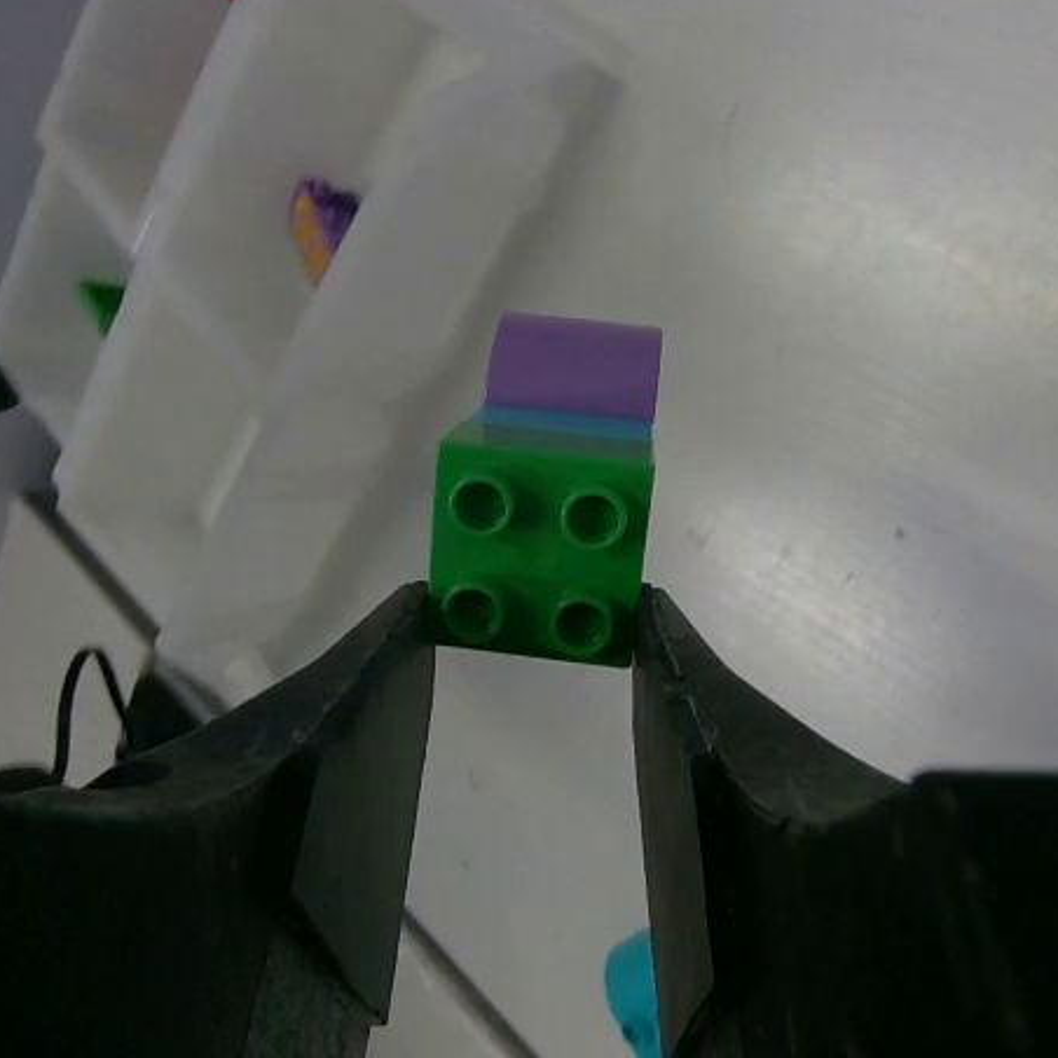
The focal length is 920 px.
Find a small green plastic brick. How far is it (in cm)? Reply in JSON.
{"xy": [539, 509], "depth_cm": 13.2}
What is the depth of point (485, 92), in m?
0.326
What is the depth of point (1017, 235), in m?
0.280
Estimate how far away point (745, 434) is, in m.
0.334
